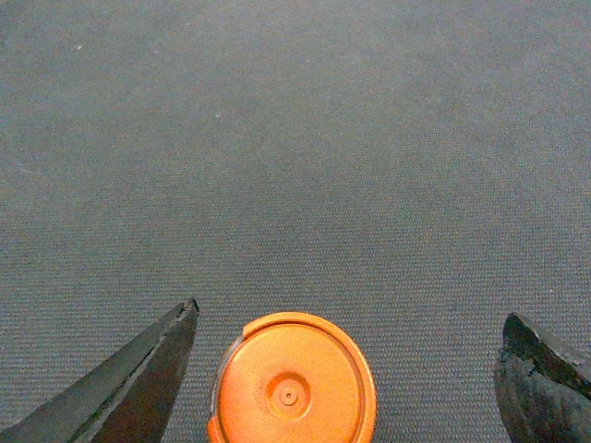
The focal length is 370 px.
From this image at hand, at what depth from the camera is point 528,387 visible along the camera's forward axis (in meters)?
0.08

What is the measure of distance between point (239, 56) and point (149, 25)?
124mm

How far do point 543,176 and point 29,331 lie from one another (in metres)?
0.31

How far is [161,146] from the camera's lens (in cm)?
27.1

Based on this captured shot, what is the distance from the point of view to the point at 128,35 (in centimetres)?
37.3

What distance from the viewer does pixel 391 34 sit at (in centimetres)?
34.9

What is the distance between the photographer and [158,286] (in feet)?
0.67

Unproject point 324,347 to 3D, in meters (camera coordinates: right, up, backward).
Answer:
(0.006, -0.033, -0.103)

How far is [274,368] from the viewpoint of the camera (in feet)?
0.33

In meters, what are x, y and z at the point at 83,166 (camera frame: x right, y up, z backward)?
(-0.156, 0.045, -0.263)

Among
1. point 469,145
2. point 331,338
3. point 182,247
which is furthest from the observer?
point 469,145

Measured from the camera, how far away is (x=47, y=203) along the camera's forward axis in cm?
24.5

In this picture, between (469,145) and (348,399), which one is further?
(469,145)

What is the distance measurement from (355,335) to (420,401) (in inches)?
1.61

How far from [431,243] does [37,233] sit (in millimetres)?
240

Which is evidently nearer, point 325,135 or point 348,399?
point 348,399

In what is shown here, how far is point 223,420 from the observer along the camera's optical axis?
0.312 feet

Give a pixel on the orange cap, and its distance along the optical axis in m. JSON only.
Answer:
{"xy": [294, 384], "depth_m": 0.099}
